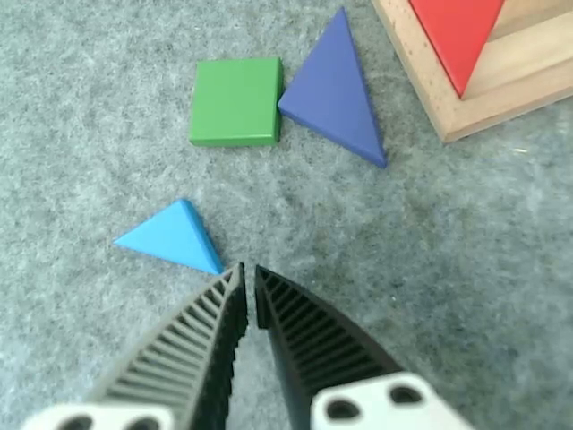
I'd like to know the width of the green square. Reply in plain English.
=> Best guess: 3.5cm.
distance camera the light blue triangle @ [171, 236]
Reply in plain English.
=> Looks like 15.0cm.
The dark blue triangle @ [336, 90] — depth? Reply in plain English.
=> About 15.5cm from the camera.
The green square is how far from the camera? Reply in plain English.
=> Looks like 16.1cm.
